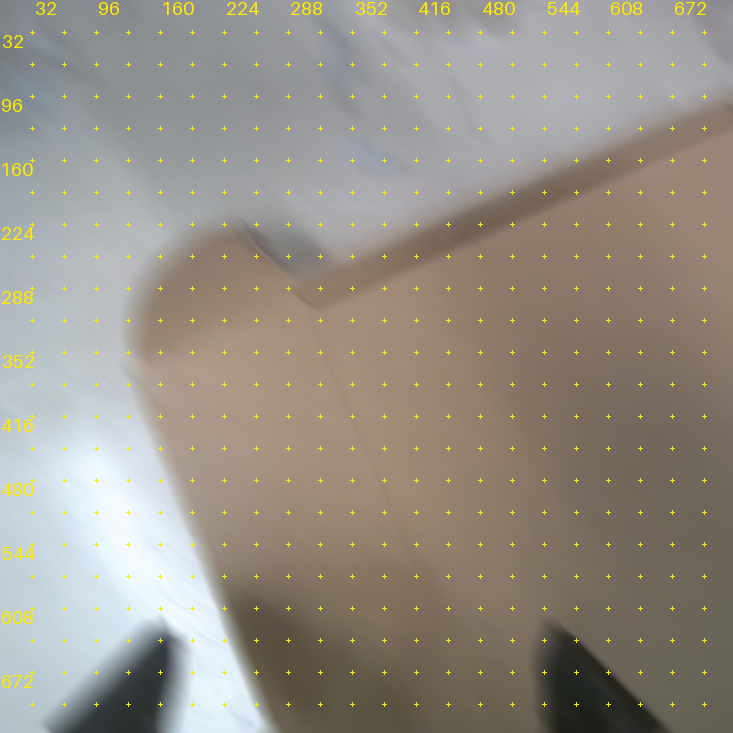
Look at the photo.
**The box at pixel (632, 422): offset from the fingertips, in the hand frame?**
right by 77 millimetres, up by 25 millimetres, forward by 48 millimetres

